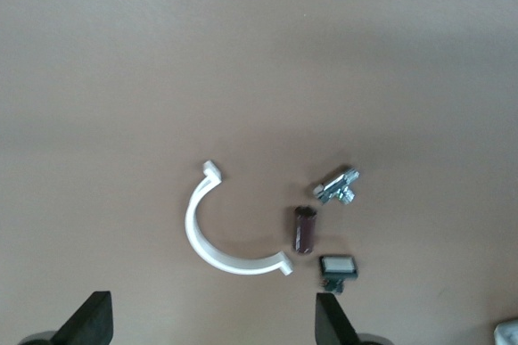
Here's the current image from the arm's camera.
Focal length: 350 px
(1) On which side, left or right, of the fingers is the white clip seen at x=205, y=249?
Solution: left
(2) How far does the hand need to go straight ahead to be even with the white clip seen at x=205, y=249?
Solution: approximately 0.32 m
